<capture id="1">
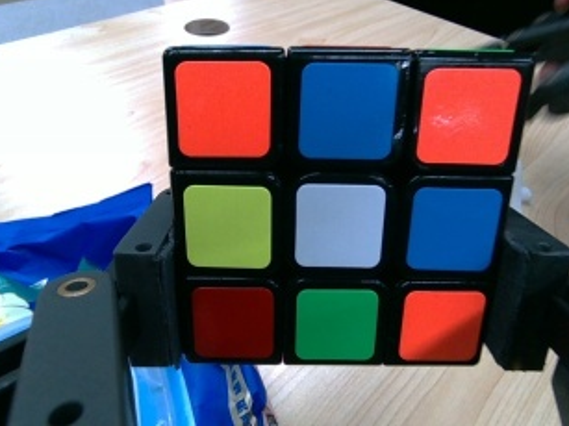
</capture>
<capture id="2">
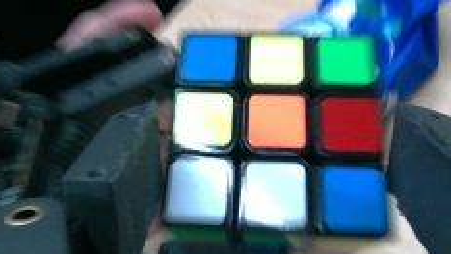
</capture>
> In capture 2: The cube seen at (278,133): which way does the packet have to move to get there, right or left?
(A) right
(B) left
(B) left
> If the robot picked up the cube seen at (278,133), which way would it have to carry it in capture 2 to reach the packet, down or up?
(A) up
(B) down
(A) up
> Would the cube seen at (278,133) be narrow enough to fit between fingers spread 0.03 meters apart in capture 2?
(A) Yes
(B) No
(B) No
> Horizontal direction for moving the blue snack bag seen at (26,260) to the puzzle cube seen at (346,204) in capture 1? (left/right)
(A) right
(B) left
(A) right
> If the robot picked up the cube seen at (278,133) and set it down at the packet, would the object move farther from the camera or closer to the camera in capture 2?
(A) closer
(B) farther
(B) farther
